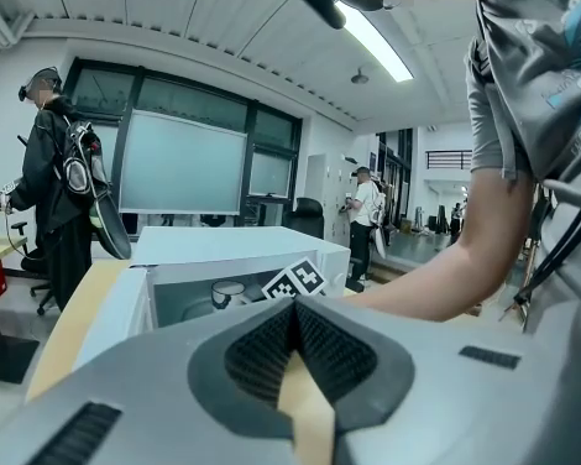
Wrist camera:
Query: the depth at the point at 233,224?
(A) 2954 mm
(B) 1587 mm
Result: (A)
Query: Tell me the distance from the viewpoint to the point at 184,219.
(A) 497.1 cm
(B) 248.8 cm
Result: (B)
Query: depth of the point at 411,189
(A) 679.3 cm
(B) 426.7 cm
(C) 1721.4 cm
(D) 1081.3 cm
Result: (B)
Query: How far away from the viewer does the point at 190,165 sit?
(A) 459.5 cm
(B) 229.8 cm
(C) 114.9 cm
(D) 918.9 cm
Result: (B)
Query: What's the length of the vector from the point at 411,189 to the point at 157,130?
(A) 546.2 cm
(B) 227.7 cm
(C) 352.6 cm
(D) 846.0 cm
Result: (A)
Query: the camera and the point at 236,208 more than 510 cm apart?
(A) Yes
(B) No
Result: (B)
